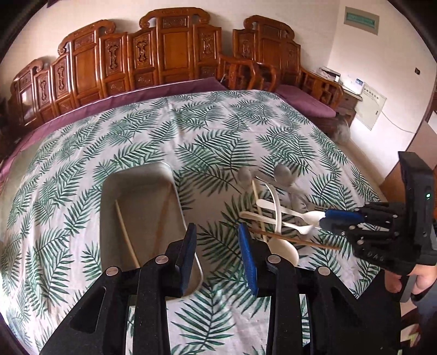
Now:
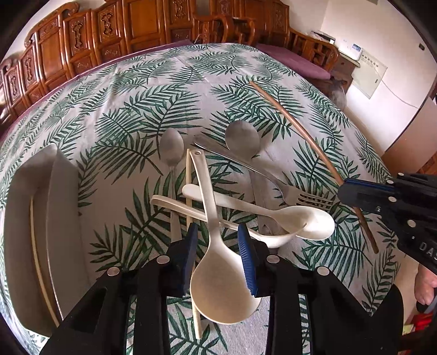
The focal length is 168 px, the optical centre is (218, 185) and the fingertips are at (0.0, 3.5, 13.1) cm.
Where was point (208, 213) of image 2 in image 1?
[277, 217]
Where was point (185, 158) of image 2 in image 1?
[252, 185]
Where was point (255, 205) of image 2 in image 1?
[294, 211]
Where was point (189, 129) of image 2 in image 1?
[250, 167]
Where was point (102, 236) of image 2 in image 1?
[206, 228]
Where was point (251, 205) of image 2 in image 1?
[292, 211]
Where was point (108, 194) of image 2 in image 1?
[205, 203]
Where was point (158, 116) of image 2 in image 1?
[227, 155]
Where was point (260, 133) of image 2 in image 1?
[291, 172]
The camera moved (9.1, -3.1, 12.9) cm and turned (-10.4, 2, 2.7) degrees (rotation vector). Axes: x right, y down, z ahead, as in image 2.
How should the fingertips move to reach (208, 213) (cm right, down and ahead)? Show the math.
Same point in image 1: (277, 217)
Lens distortion: too large to triangulate
Estimated depth ≈ 13.4 cm
Right of the camera = (x − centre x) × depth ÷ focal length = (208 − 218) × 13.4 ÷ 168 = -0.8 cm
Down from the camera = (y − centre y) × depth ÷ focal length = (213 − 185) × 13.4 ÷ 168 = 2.2 cm
Offset = (right, down, depth) − fingertips = (-0.8, 2.2, 13.4) − (0.0, 3.5, 13.1) = (-0.8, -1.3, 0.3) cm
Would the fingertips close on that exact spot? maybe
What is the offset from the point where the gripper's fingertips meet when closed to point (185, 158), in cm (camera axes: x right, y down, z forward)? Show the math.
Same point in image 1: (252, 185)
Lens distortion: small
Corrected for the turn = (252, 185) rotated by (10.4, -2, -2.7) degrees = (246, 153)
Parallax in x = 246 − 185 = 61 px
Pixels from centre = 246 − 218 = 28 px
Depth = (focal length × move right − pixels from centre × move ahead) ÷ parallax = (168 × 9.1 − 28 × 12.9) ÷ 61 = (1528.8 − 361.2) ÷ 61 = 1167.6 ÷ 61 = 19.1 cm
Right of the camera = (x − centre x) × depth ÷ focal length = (185 − 218) × 19.1 ÷ 168 = -3.8 cm
Down from the camera = (y − centre y) × depth ÷ focal length = (158 − 185) × 19.1 ÷ 168 = -3.1 cm
Offset = (right, down, depth) − fingertips = (-3.8, -3.1, 19.1) − (0.0, 3.5, 13.1) = (-3.8, -6.6, 6.0) cm
Would the fingertips close on that exact spot? no
